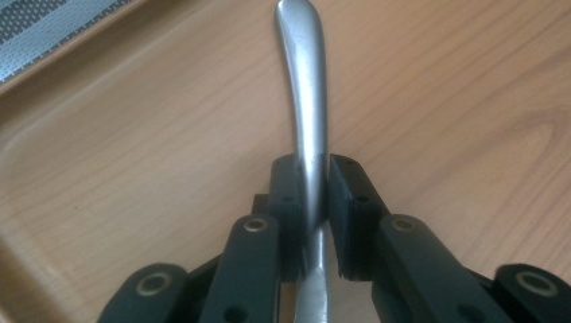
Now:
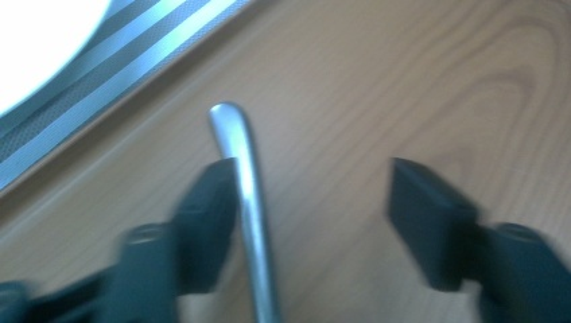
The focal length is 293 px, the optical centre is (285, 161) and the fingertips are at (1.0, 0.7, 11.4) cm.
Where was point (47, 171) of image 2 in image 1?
[88, 49]
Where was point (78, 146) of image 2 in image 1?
[124, 23]
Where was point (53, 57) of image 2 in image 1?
out of view
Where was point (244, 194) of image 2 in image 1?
[308, 118]
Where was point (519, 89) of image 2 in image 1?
out of view
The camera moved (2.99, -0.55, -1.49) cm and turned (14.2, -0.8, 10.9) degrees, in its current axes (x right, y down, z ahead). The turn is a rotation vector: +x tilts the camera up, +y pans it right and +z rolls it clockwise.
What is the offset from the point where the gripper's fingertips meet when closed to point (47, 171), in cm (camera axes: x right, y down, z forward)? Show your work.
Same point in image 1: (88, 49)
Lens distortion: small
Corrected for the turn = (88, 49) rotated by (-14.2, 0.8, -10.9) degrees = (93, 163)
Shift in x = 93 - 47 = 46 px
Pixels from centre = 93 - 285 = -192 px
Depth = (focal length * move right - pixels from centre * move ahead) / shift = (293 * 2.99 - (-192) * (-1.49)) / 46 = (876.07 - 286.08) / 46 = 589.99 / 46 = 12.8 cm
Right of the camera = (x - centre x) * depth / focal length = (47 - 285) * 12.8 / 293 = -10.4 cm
Down from the camera = (y - centre y) * depth / focal length = (171 - 161) * 12.8 / 293 = 0.4 cm
From the fingertips = (right, down, depth) - fingertips = (-10.4, 0.4, 12.8) - (1.0, 0.7, 11.4) = (-11.4, -0.3, 1.4) cm
Would the fingertips close on that exact spot? no
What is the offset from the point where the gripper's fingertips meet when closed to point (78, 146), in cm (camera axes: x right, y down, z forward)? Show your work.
Same point in image 1: (124, 23)
Lens distortion: small
Corrected for the turn = (124, 23) rotated by (-14.2, 0.8, -10.9) degrees = (125, 133)
Shift in x = 125 - 78 = 47 px
Pixels from centre = 125 - 285 = -160 px
Depth = (focal length * move right - pixels from centre * move ahead) / shift = (293 * 2.99 - (-160) * (-1.49)) / 47 = (876.07 - 238.4) / 47 = 637.67 / 47 = 13.6 cm
Right of the camera = (x - centre x) * depth / focal length = (78 - 285) * 13.6 / 293 = -9.6 cm
Down from the camera = (y - centre y) * depth / focal length = (146 - 161) * 13.6 / 293 = -0.7 cm
From the fingertips = (right, down, depth) - fingertips = (-9.6, -0.7, 13.6) - (1.0, 0.7, 11.4) = (-10.6, -1.4, 2.2) cm
Would the fingertips close on that exact spot? no
